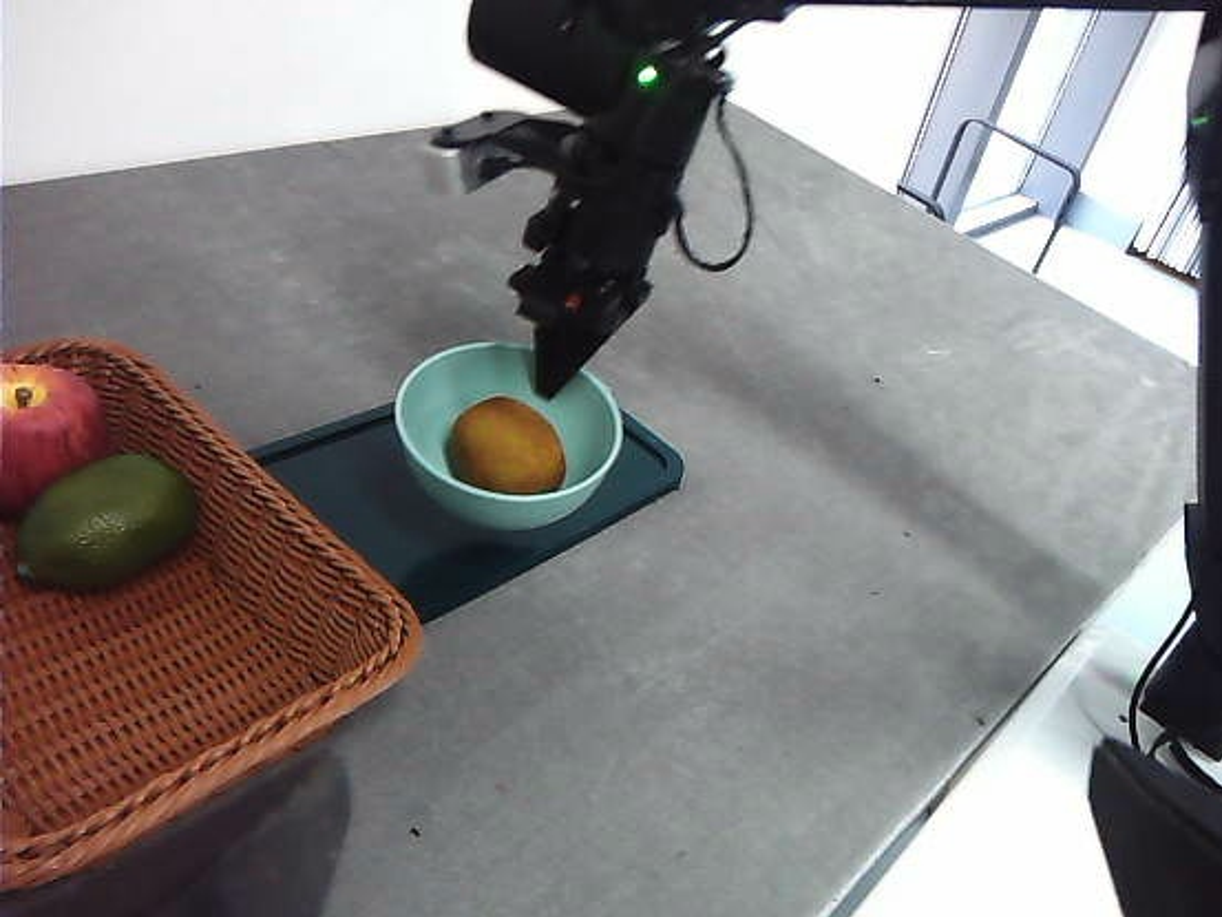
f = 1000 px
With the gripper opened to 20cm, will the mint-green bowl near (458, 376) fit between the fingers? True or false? True.
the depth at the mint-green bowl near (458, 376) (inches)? 23.4
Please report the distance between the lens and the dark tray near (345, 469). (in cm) 61.2
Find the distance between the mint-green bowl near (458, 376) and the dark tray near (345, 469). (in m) 0.092
